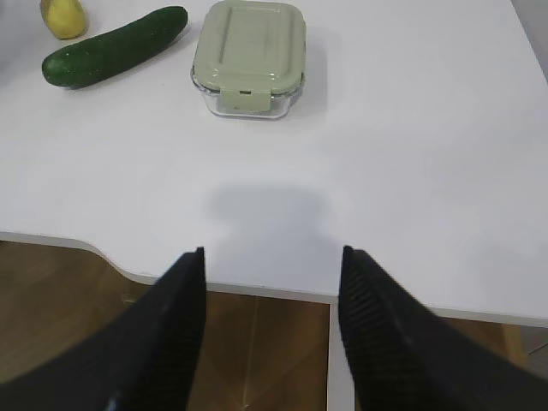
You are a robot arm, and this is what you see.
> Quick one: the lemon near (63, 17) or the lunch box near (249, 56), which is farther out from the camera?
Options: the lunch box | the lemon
the lemon
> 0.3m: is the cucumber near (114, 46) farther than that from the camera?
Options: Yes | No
Yes
